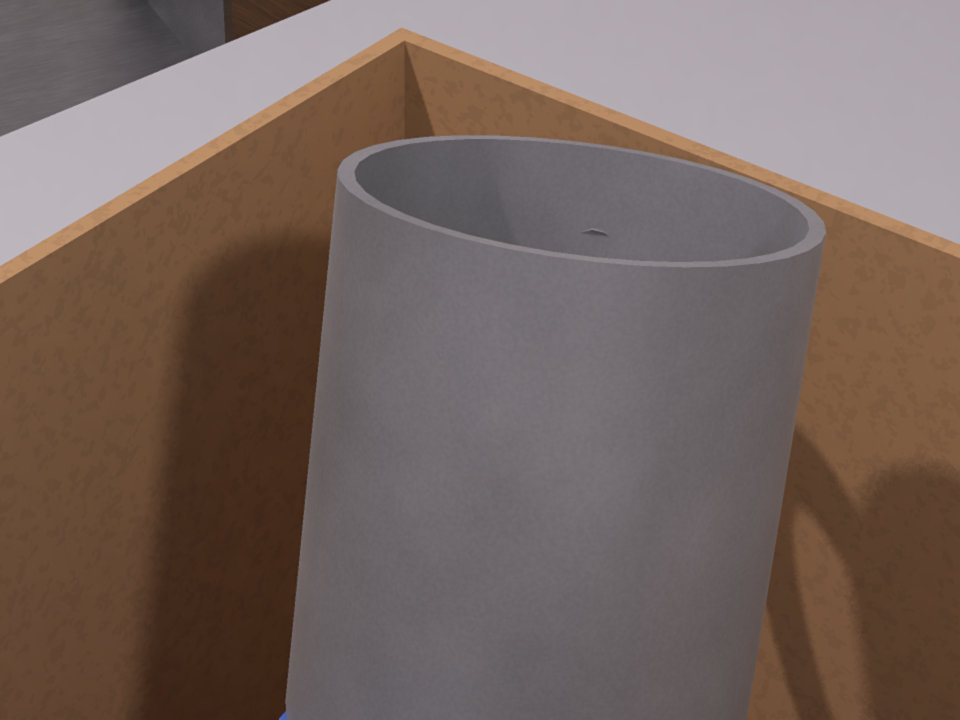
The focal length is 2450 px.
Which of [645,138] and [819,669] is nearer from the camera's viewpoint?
[645,138]

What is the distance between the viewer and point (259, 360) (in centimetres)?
56.9

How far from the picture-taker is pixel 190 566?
0.58 meters

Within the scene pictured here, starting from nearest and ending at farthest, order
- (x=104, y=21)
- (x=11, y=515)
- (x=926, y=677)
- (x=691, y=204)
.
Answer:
(x=691, y=204) → (x=11, y=515) → (x=926, y=677) → (x=104, y=21)

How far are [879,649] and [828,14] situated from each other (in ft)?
1.74

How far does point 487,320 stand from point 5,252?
0.51m

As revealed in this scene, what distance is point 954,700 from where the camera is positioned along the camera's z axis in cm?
55.8

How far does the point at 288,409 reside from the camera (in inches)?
23.09

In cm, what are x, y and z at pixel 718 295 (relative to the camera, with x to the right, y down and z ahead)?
(4.0, -1.1, 40.7)

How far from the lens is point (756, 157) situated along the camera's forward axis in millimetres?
951

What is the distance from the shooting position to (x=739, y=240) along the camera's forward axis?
1.537 ft

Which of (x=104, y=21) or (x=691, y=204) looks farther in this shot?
(x=104, y=21)

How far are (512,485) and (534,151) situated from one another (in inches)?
3.63

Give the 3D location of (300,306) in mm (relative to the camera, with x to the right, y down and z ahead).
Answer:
(-42, -13, 574)

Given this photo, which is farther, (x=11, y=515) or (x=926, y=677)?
(x=926, y=677)

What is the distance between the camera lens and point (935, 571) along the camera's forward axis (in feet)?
1.78

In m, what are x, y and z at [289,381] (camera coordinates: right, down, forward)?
(-0.045, 0.005, 0.582)

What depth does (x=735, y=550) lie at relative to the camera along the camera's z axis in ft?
1.41

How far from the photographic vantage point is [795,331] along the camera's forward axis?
426 mm

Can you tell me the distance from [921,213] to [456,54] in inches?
15.63

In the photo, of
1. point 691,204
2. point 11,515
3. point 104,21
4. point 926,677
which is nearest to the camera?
point 691,204

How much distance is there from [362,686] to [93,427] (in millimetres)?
119

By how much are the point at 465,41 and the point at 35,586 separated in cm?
53.1
